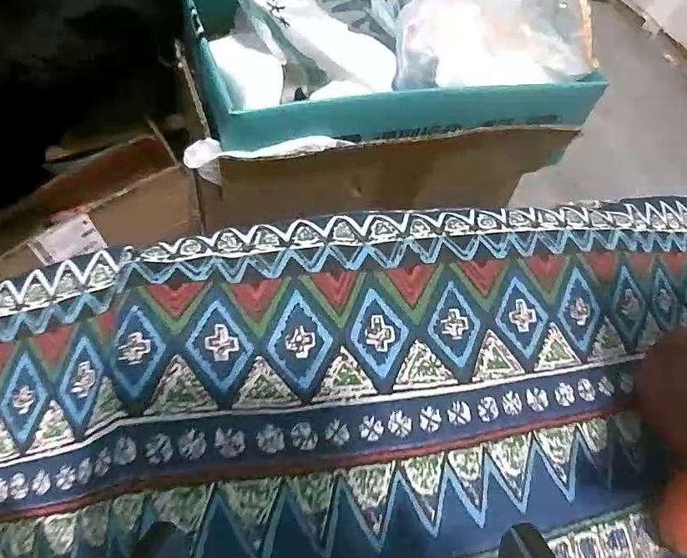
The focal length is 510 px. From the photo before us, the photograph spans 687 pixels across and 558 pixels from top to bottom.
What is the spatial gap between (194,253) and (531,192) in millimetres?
733

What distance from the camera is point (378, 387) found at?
0.707 feet

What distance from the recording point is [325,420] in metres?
0.202

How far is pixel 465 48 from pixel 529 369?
0.307m

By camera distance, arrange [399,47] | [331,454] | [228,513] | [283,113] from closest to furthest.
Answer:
[228,513] → [331,454] → [283,113] → [399,47]

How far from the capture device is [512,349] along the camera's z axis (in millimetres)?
236

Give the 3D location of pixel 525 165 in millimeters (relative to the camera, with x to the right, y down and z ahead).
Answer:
(181, -122, 491)

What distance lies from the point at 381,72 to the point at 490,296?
256 millimetres

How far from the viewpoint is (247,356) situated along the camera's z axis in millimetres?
207

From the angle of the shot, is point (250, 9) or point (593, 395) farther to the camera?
point (250, 9)

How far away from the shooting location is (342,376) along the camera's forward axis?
0.213 meters

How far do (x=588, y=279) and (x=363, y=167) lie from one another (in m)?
0.216

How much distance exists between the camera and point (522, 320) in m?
0.241

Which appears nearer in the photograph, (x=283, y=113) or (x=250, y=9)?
(x=283, y=113)

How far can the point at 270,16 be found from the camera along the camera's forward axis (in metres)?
0.379

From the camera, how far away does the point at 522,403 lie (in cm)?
22.5

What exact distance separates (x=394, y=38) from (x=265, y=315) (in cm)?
30.8

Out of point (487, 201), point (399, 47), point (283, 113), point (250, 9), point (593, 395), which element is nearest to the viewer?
point (593, 395)

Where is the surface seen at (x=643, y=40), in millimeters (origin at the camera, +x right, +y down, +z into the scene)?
(944, -836, 1335)

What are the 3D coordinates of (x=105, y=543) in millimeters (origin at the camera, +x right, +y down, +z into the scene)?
(-91, 95, 159)

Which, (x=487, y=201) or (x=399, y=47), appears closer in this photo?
(x=399, y=47)

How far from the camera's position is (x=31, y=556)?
6.45 inches

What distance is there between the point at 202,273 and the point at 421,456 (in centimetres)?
12.3
